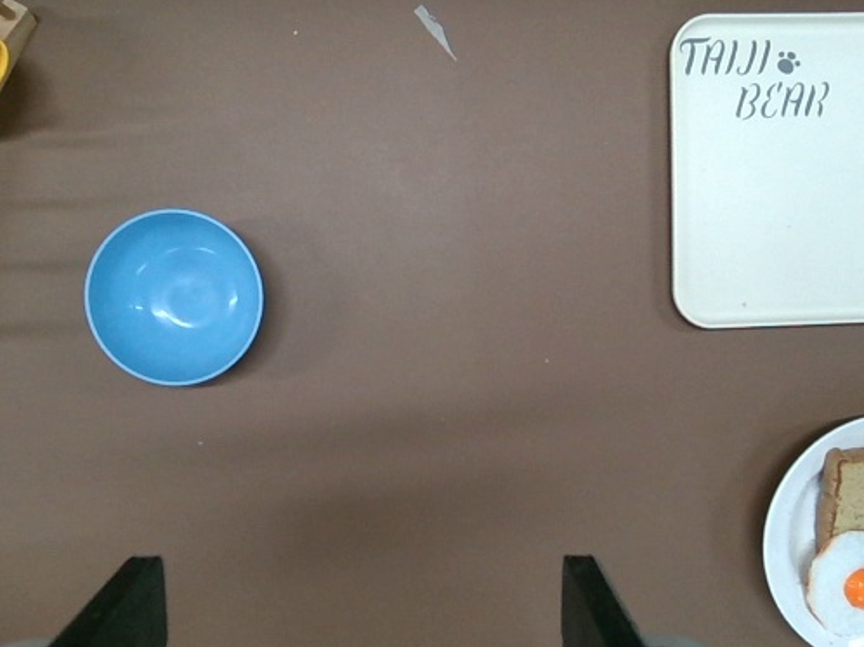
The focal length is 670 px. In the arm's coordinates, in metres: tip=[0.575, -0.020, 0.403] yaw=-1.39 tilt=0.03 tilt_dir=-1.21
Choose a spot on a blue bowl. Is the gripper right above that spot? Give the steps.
Blue bowl: pixel (172, 281)
Going straight down, the gripper lands at: (380, 351)
Gap right in the image ≈ -0.167 m
Gap up in the image ≈ 0.063 m
Image right, in the arm's axes = (cos(yaw), sin(yaw)) = (cos(-1.39), sin(-1.39)) = (0.180, -0.984)
Image up, in the arm's axes = (-sin(yaw), cos(yaw)) = (0.984, 0.180)
Move = gap right * image right + gap up * image up = -0.167 * (0.180, -0.984) + 0.063 * (0.984, 0.180) = (0.032, 0.176) m
Goal = tip + move = (0.575, -0.020) + (0.032, 0.176) = (0.607, 0.156) m
Length of the move = sqrt(0.032^2 + 0.176^2) = 0.179 m
Lined up (within 0.02 m)? 0.179 >= 0.02, so no
